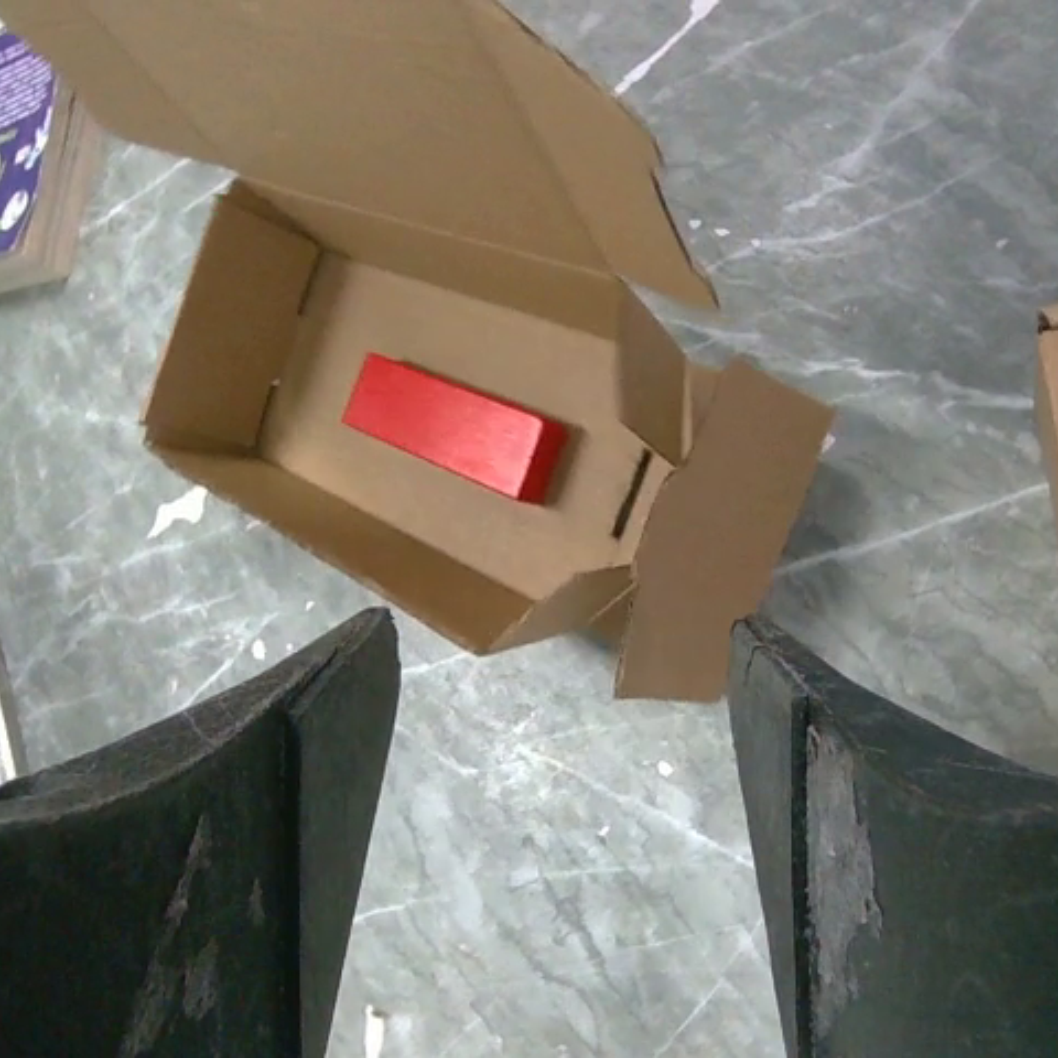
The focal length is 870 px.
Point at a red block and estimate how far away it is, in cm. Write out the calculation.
Pixel: (474, 435)
Edge pixels: (440, 467), (470, 389)
Apparent size = sqrt((470 - 440)**2 + (467 - 389)**2) = 84 px
Real size ~ 2.8 cm
Depth = focal length * real size / apparent size = 870 * 2.8 / 84 = 29.0 cm
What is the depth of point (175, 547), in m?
0.370
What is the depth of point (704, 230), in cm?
29.4
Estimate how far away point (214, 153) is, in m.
0.266
